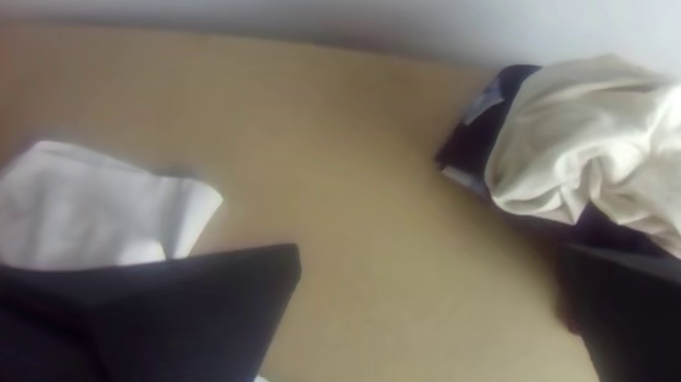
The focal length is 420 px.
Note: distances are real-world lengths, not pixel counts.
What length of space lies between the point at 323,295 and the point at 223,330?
1.013 ft

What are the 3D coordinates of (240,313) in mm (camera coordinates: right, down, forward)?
(-22, 25, 84)

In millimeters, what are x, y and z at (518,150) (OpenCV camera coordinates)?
(129, -29, 284)

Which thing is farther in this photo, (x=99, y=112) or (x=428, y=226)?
(x=99, y=112)

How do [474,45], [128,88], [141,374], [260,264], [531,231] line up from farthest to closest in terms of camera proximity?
[474,45], [128,88], [531,231], [260,264], [141,374]

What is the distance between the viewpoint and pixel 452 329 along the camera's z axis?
358 millimetres

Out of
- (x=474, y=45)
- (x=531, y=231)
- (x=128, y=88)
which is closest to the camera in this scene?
(x=531, y=231)

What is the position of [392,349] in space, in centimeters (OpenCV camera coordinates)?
(4.1, 14.2, 35.2)

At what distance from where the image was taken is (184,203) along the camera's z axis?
0.41m

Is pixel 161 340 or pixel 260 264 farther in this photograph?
pixel 260 264

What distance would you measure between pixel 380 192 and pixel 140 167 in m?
0.28

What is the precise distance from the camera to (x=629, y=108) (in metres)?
0.25

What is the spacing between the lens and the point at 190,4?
0.67m

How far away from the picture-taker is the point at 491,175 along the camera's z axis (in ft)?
1.01

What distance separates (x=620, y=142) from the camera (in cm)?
24.1

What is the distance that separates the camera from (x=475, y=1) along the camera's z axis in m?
0.55

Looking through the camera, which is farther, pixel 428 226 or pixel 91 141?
pixel 91 141

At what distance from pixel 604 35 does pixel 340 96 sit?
16.92 inches

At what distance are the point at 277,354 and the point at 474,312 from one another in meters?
0.18

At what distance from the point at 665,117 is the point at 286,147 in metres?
0.37

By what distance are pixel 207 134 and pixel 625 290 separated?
0.47 meters

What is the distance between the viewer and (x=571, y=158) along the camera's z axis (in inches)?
9.89

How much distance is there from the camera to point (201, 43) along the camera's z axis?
55.2 cm
